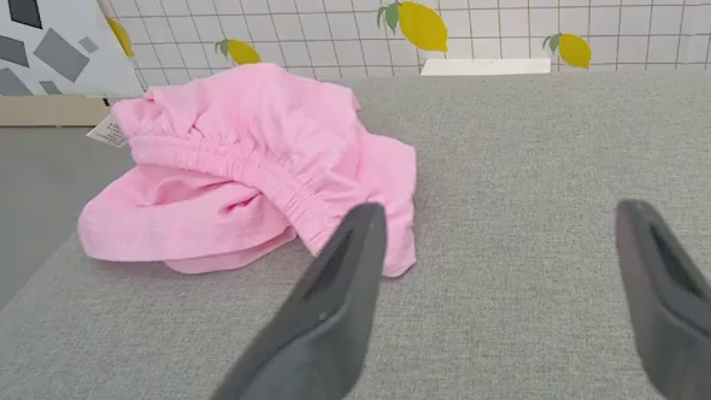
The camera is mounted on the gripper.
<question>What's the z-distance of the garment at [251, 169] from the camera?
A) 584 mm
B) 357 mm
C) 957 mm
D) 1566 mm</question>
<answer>B)</answer>
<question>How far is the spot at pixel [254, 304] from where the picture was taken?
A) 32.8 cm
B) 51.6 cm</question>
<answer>A)</answer>
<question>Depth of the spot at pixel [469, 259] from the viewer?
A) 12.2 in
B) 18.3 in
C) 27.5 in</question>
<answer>A)</answer>
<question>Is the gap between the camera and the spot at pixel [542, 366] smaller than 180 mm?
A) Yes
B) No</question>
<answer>B)</answer>
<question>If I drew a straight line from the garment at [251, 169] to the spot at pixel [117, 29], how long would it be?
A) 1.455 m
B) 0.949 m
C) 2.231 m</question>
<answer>B)</answer>
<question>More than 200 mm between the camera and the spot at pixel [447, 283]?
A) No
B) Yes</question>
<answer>B)</answer>
